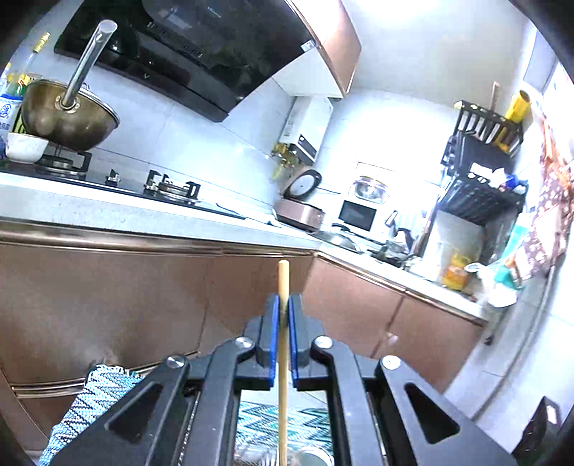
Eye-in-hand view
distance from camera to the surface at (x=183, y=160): 34.8 inches
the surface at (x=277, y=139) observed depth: 53.2 inches
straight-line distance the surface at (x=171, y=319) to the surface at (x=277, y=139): 50.0 inches
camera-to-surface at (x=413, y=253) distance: 45.9 inches
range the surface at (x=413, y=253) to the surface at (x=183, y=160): 52.9 inches
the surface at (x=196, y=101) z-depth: 29.5 inches
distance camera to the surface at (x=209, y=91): 28.6 inches
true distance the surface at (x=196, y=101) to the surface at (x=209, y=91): 2.9 inches
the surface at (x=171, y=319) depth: 17.0 inches
